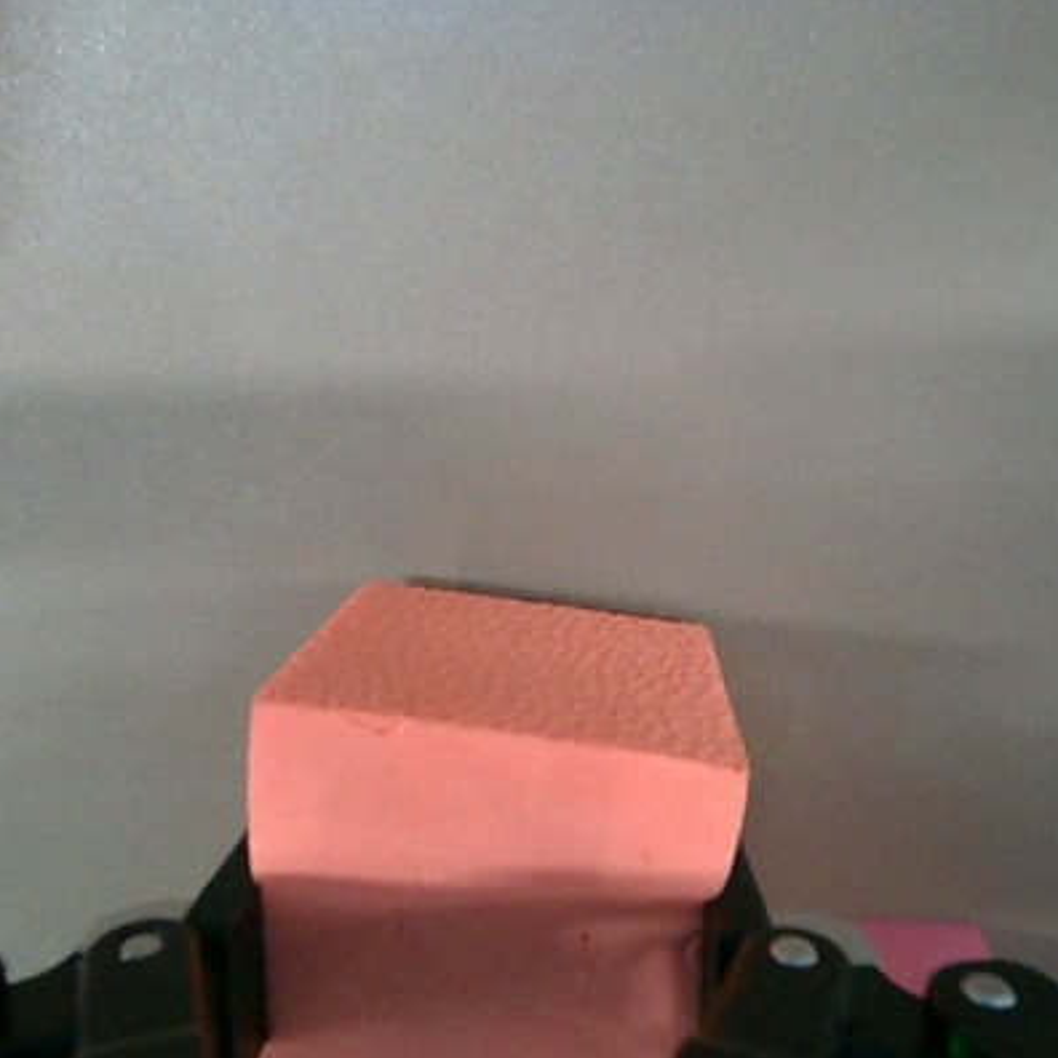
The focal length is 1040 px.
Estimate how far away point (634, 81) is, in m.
0.161
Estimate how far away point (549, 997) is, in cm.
12.7
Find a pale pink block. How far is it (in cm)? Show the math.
Position in the image: (495, 786)
Edge pixels: (252, 851), (728, 866)
Span in pixels = sqrt((728 - 252)**2 + (866 - 851)**2) = 476 px
Actual span ~ 5.7 cm
Distance = focal length * actual span / span in pixels = 1040 * 5.7 / 476 = 12.5 cm
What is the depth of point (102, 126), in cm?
17.0
